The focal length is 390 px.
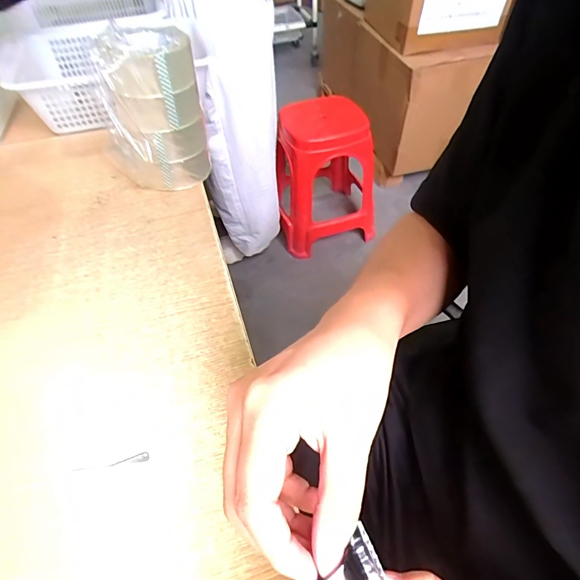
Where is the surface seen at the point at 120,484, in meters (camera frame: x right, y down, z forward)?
(-0.140, 0.160, 0.321)

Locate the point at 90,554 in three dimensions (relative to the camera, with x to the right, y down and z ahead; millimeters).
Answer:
(-150, 199, 292)

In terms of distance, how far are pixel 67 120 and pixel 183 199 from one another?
0.315 m

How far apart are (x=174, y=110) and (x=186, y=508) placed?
45.7cm

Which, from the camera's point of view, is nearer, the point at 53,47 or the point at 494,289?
the point at 494,289

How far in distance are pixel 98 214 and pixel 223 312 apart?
270 mm

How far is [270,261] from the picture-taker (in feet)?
5.116

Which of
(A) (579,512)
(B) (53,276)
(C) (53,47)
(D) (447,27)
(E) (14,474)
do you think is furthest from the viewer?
(D) (447,27)

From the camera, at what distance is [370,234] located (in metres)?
1.559

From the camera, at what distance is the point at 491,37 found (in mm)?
1363

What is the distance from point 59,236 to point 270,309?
37.76 inches

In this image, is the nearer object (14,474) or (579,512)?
(579,512)

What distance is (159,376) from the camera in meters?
0.383

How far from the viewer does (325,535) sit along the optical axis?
0.185 m

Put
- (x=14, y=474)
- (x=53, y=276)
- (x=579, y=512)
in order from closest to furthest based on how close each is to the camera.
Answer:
(x=579, y=512) → (x=14, y=474) → (x=53, y=276)

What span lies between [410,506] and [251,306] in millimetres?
1081

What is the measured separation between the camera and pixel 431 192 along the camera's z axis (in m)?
0.398

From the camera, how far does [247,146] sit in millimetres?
1239

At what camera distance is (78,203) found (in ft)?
1.898

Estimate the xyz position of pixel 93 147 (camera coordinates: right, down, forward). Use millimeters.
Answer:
(-346, -250, 683)

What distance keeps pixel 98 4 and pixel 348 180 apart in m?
1.093

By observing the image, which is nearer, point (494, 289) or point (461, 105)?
point (494, 289)

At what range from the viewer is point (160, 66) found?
1.509 feet
